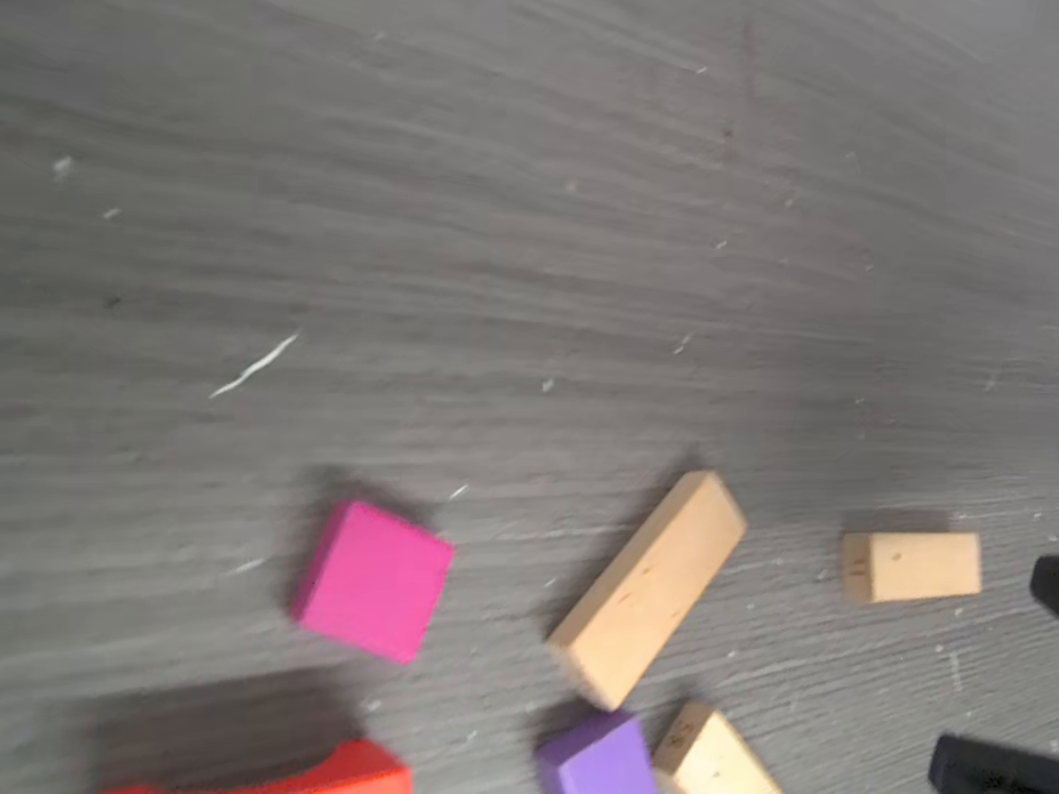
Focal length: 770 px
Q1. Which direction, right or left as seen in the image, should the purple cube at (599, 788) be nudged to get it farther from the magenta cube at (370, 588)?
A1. Right

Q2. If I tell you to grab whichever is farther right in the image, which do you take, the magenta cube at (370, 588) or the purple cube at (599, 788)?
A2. The purple cube

